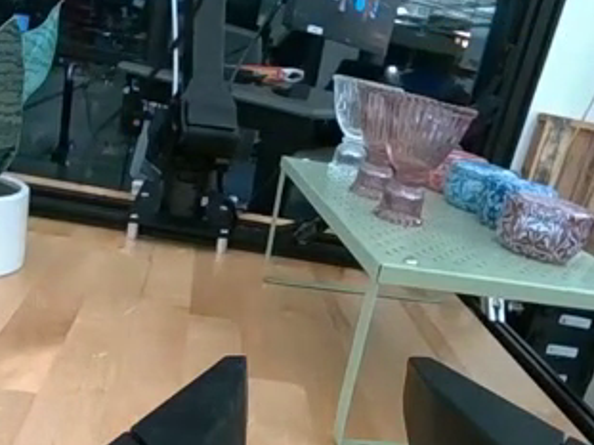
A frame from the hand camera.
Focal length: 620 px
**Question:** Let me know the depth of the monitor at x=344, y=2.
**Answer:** Approximately 50.9 inches

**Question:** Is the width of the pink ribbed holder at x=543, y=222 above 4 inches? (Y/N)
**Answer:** N

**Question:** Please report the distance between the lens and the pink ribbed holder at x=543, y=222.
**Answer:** Approximately 17.0 inches

